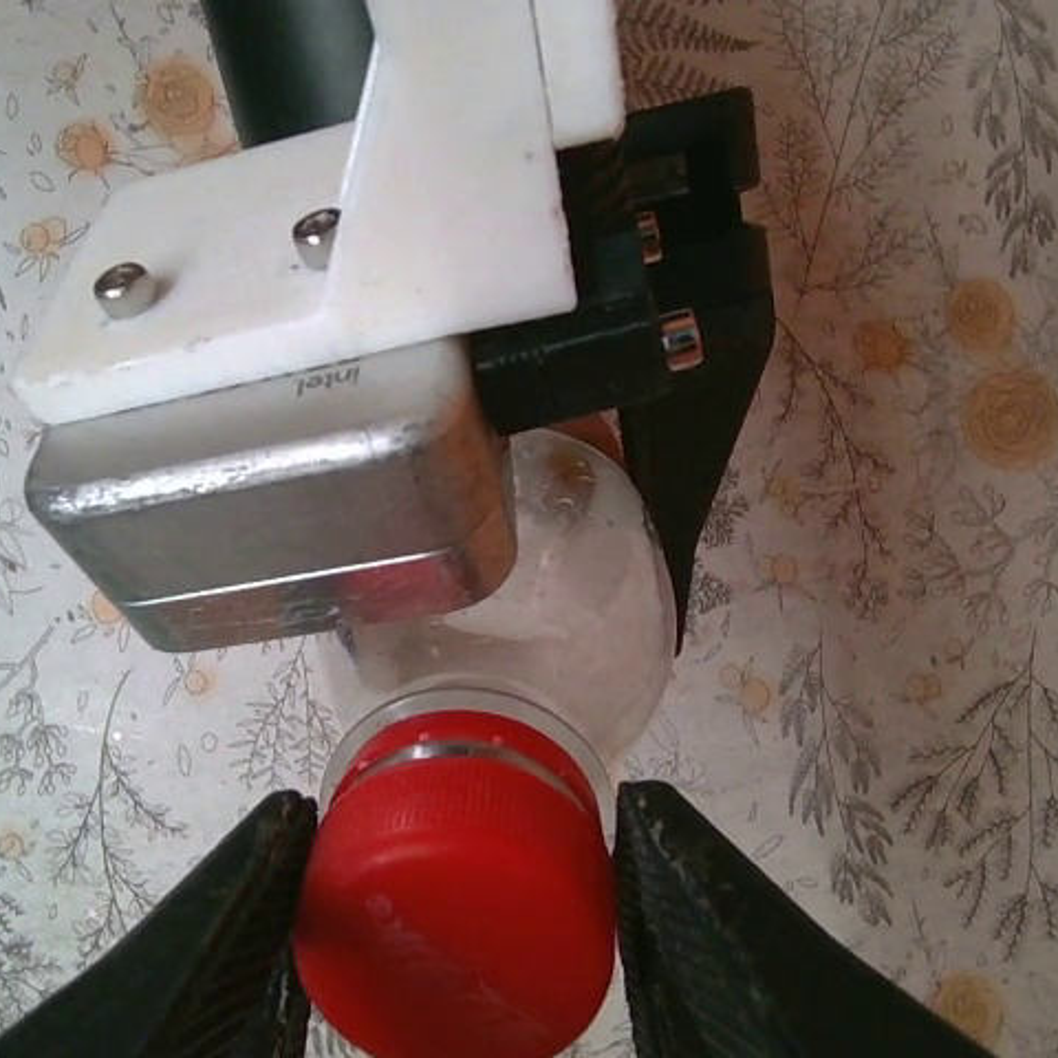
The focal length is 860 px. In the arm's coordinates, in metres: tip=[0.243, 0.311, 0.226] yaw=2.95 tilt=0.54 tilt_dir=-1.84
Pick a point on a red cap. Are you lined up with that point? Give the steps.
Red cap: pixel (448, 893)
Spot straight below the gripper: (468, 824)
Gap right in the picture: about -0.003 m
Gap up in the picture: about -0.002 m
Picture right, in the arm's axes = (cos(yaw), sin(yaw)) = (cos(2.95), sin(2.95)) = (-0.982, 0.190)
Picture up, in the arm's axes = (-sin(yaw), cos(yaw)) = (-0.190, -0.982)
Move = gap right * picture right + gap up * picture up = -0.003 * (-0.982, 0.190) + (-0.002) * (-0.190, -0.982) = (0.003, 0.001) m
New position = tip + move = (0.243, 0.311) + (0.003, 0.001) = (0.246, 0.312) m
Distance to move = sqrt(0.003^2 + 0.001^2) = 0.003 m
Lined up (within 0.02 m)? 0.003 < 0.02, so yes
